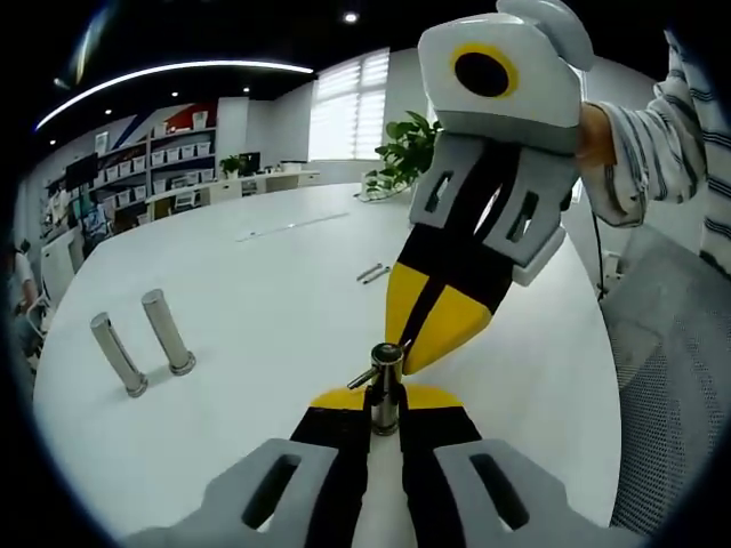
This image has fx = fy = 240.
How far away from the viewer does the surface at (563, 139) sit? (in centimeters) Roughly 7 centimeters from the viewpoint.
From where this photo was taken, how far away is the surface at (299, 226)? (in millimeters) I'd estimate 478 millimeters.
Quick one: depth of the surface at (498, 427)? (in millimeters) Roughly 119 millimeters.
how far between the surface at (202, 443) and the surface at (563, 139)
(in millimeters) About 241 millimeters, straight-line.
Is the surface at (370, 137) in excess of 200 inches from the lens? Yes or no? No
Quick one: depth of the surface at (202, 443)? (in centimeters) Maybe 9 centimeters.
